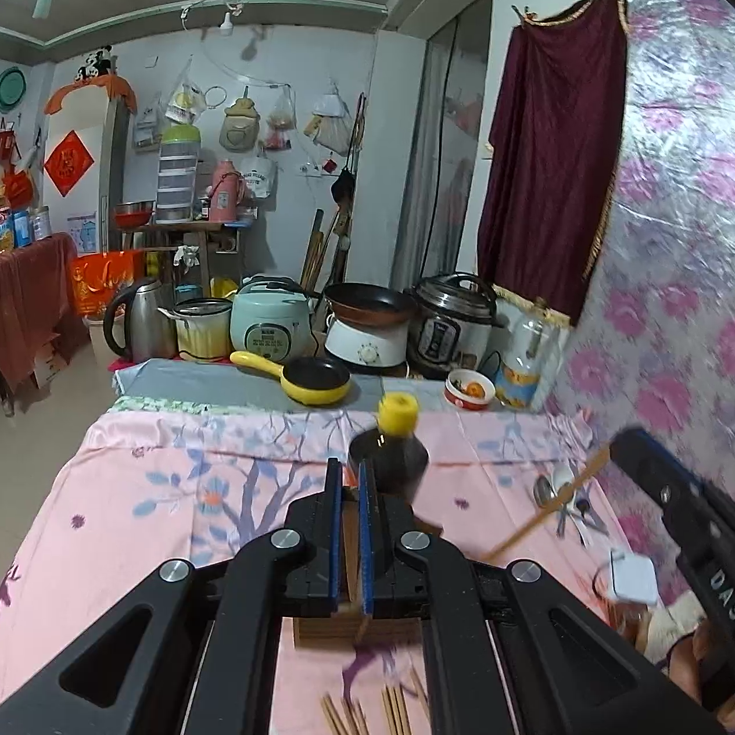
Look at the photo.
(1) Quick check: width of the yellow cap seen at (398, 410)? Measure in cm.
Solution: 3
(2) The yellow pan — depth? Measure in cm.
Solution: 77
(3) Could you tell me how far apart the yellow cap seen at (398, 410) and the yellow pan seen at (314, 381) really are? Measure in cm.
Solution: 49
